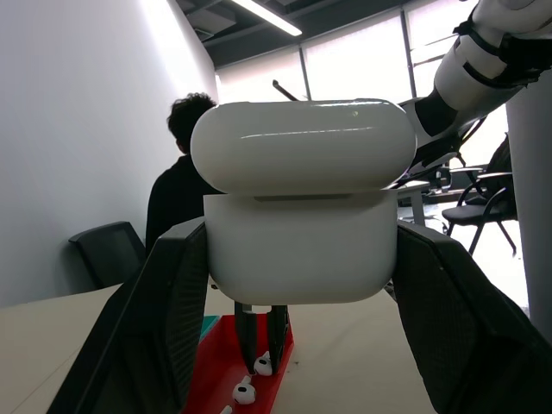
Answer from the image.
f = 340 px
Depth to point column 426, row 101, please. Somewhere near 36.6 centimetres.
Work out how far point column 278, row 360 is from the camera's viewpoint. Around 28.5 centimetres.
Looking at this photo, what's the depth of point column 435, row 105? The camera is 35.8 centimetres from point column 435, row 105.
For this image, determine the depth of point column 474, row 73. I'd say 30.5 centimetres.
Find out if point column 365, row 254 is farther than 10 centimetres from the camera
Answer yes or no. No.
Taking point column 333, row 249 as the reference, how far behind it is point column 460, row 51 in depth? Roughly 22.8 centimetres.
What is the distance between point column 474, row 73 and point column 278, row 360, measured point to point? Roughly 30.9 centimetres in a straight line.
